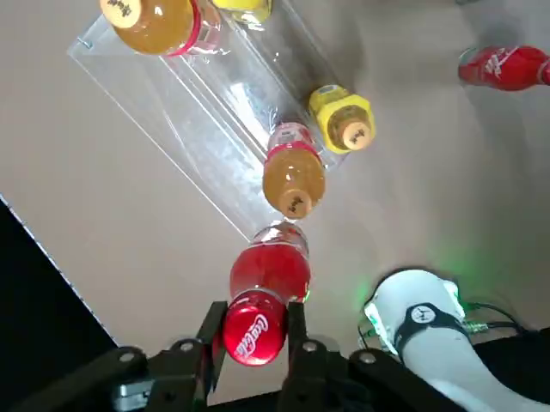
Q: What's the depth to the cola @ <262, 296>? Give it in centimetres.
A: 14.1 cm, roughly.
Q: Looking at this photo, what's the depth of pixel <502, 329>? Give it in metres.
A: Approximately 0.725 m.
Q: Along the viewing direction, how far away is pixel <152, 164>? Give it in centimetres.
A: Close to 58.8 cm.
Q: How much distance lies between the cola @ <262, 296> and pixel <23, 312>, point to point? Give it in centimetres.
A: roughly 72.3 cm
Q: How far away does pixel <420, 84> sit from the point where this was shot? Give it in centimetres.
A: 51.7 cm or so.
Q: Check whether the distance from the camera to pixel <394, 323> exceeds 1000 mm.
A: No.
